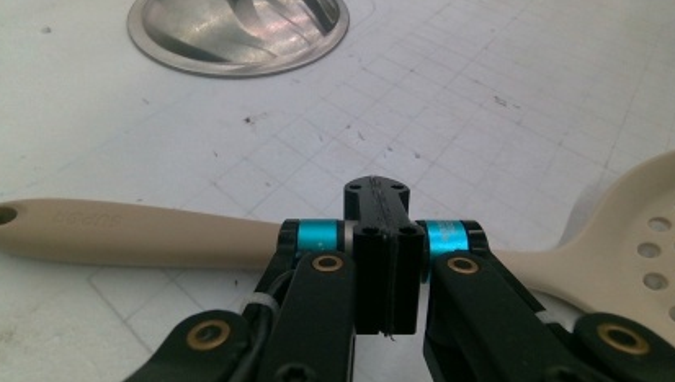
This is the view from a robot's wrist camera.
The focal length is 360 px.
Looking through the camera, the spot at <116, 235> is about 5 inches away.
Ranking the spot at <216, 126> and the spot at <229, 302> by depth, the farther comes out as the spot at <216, 126>.
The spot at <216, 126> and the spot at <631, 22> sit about 13 inches from each other.
